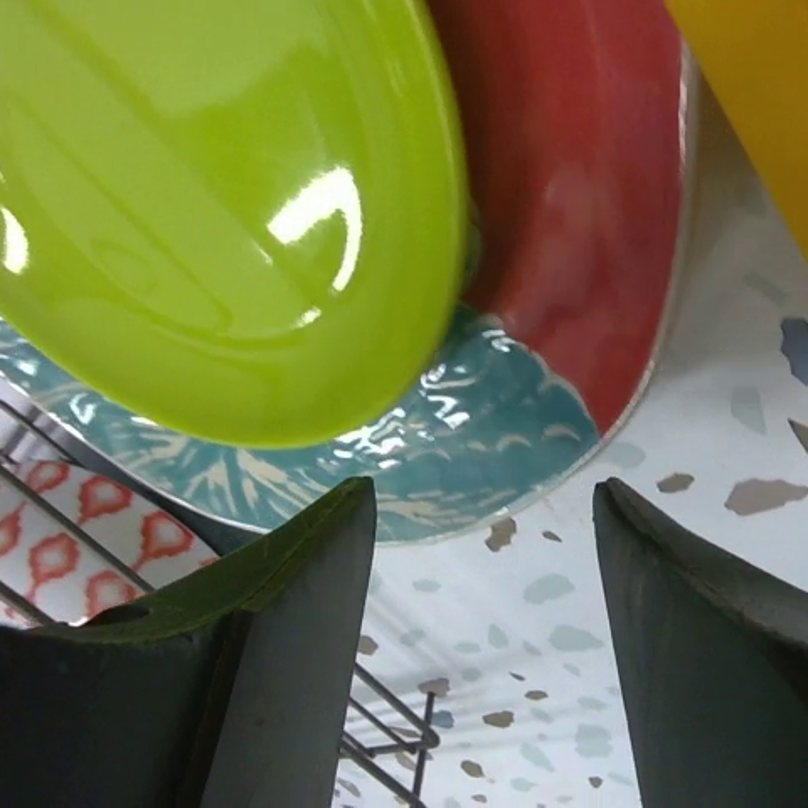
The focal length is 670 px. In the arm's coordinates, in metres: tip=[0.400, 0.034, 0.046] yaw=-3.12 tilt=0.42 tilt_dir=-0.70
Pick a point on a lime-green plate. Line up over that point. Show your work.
Lime-green plate: at (202, 194)
Where the gripper would land: (504, 449)
Offset right in the image ~ -0.077 m
Offset up in the image ~ 0.054 m
Image right, in the arm's axes = (cos(yaw), sin(yaw)) = (cos(-3.12), sin(-3.12)) = (-1.000, -0.022)
Image up, in the arm's axes = (-sin(yaw), cos(yaw)) = (0.022, -1.000)
Move = offset right * image right + offset up * image up = -0.077 * (-1.000, -0.022) + 0.054 * (0.022, -1.000) = (0.078, -0.052) m
Goal = tip + move = (0.400, 0.034) + (0.078, -0.052) = (0.478, -0.018) m
Length of the move = sqrt(0.078**2 + (-0.052)**2) = 0.094 m
Lined up already (within 0.02 m)? 0.094 >= 0.02, so no
